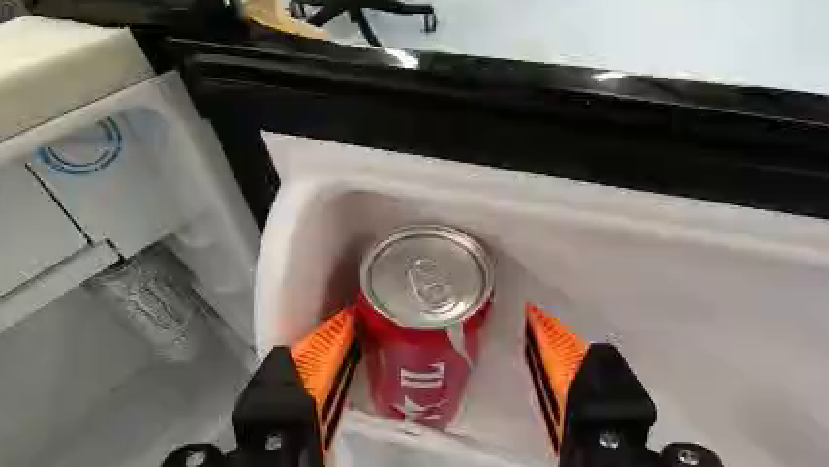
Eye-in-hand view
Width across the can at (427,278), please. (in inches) about 1.9 inches
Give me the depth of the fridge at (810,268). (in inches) about 6.4 inches
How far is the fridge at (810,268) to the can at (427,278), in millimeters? about 137 millimeters
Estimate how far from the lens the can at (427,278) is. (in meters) about 0.181 meters
